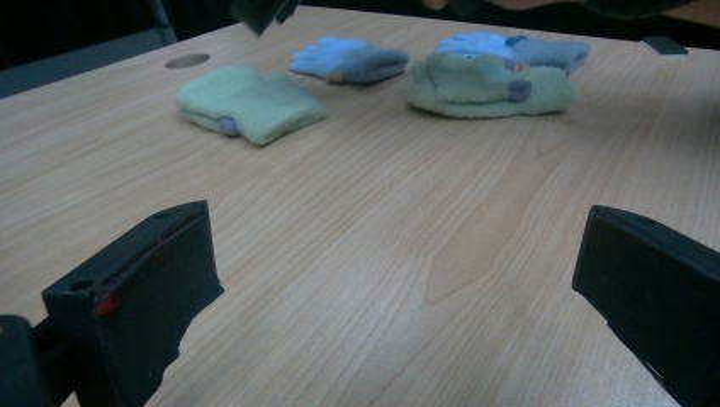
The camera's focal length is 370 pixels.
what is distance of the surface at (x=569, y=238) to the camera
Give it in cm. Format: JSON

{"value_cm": 17}

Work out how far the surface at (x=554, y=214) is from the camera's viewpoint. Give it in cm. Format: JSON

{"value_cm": 18}

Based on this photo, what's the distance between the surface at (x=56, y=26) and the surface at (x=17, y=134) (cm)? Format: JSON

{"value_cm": 142}

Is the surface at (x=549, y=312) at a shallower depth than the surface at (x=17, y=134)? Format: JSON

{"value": true}

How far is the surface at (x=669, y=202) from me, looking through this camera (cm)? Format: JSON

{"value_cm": 18}

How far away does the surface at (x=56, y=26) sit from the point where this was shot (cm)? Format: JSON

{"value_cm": 132}

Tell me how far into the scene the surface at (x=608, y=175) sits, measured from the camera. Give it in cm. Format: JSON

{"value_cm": 20}

